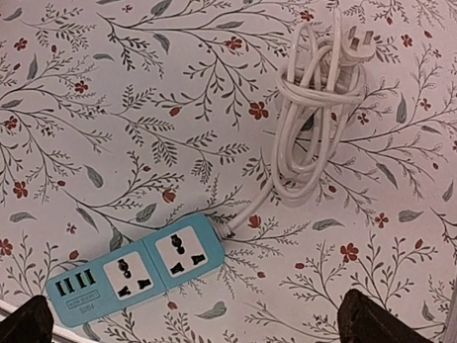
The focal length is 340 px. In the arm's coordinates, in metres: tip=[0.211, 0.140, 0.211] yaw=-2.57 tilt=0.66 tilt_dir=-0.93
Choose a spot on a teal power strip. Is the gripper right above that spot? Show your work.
Teal power strip: at (184, 249)
Spot straight below the gripper: (205, 257)
Gap right in the image ≈ -0.017 m
Gap up in the image ≈ 0.007 m
Image right, in the arm's axes = (cos(yaw), sin(yaw)) = (cos(-2.57), sin(-2.57)) = (-0.841, -0.541)
Image up, in the arm's axes = (-sin(yaw), cos(yaw)) = (0.541, -0.841)
Move = gap right · image right + gap up · image up = -0.017 · (-0.841, -0.541) + 0.007 · (0.541, -0.841) = (0.018, 0.003) m
New position = tip + move = (0.211, 0.140) + (0.018, 0.003) = (0.229, 0.143) m
Length of the move = √(0.018² + 0.003²) = 0.018 m
Lined up (within 0.02 m)? 0.018 < 0.02, so yes
